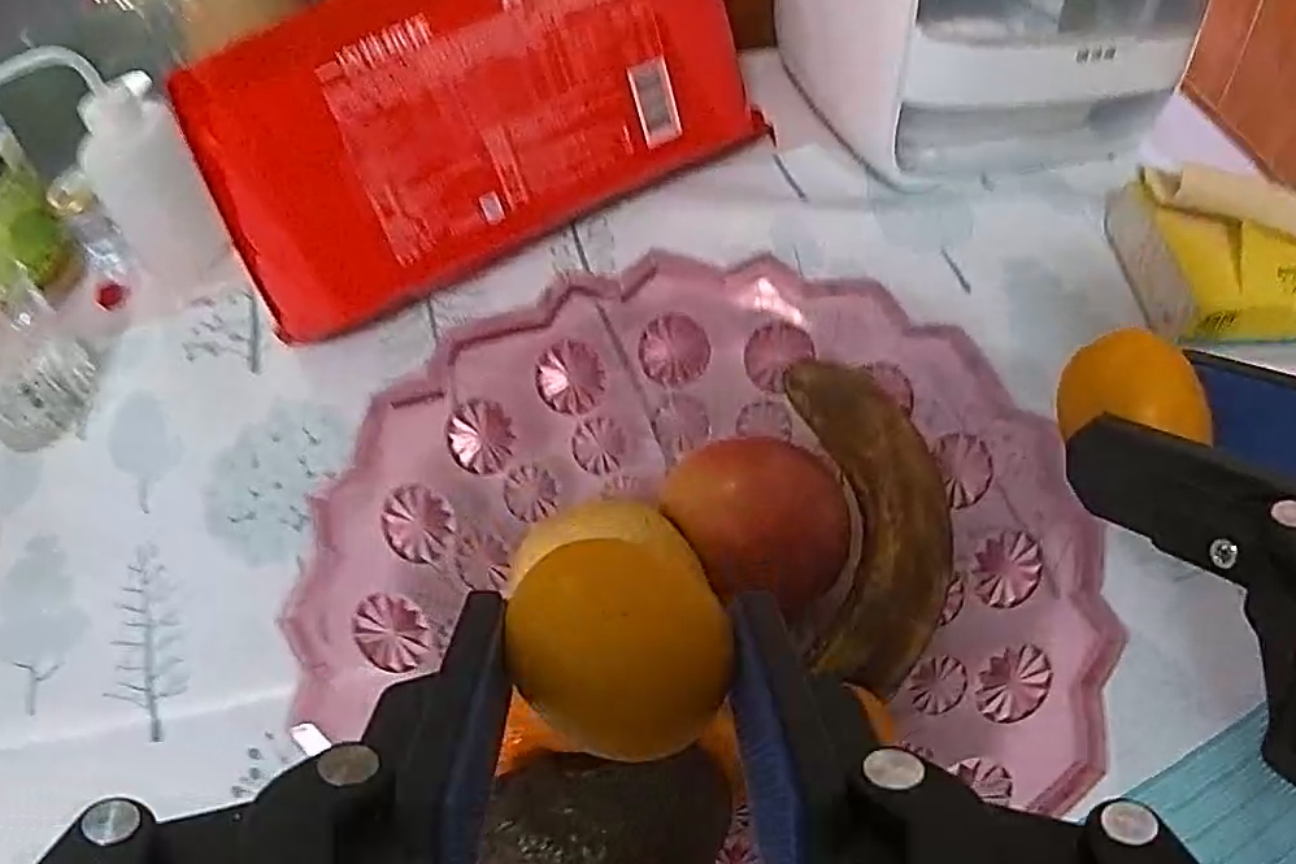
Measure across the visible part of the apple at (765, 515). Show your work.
True span: about 6.7 cm
Opposite edges: (716, 440), (821, 601)
Span in the image = sqrt((821 - 716)^2 + (601 - 440)^2) = 192 px
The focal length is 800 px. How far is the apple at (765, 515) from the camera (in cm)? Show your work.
Depth = focal length * true span / span in the image = 800 * 6.7 / 192 = 27.9 cm
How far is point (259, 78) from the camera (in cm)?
29.6
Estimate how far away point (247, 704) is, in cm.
29.1
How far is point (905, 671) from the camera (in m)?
0.251
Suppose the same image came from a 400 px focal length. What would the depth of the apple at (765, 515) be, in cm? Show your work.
Depth = focal length * true span / span in the image = 400 * 6.7 / 192 = 14.0 cm
